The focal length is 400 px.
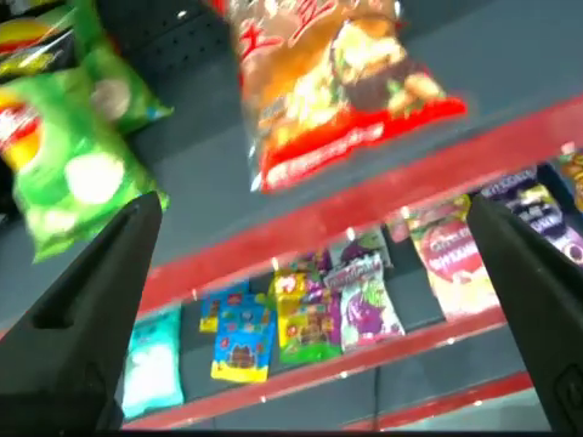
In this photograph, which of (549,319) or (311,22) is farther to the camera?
(311,22)

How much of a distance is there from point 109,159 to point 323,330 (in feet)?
1.475

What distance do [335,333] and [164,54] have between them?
0.493m

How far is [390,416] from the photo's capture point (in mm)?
944

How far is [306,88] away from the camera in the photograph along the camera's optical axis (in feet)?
1.043

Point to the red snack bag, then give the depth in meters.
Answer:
[343,84], 0.309 meters

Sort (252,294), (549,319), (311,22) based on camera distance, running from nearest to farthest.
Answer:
(549,319)
(311,22)
(252,294)

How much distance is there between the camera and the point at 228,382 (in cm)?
68.4

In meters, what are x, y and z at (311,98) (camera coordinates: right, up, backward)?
(0.016, 0.094, -0.317)

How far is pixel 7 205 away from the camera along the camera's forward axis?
463 millimetres

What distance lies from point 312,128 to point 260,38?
94mm

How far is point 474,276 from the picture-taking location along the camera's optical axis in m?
0.634

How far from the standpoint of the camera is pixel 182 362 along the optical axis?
0.734m

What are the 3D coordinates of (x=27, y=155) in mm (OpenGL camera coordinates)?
(-237, 56, -357)

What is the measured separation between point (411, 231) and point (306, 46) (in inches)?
17.56

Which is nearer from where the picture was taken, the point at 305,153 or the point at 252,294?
the point at 305,153

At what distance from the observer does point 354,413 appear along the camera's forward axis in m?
0.963

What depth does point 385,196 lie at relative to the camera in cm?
31.6
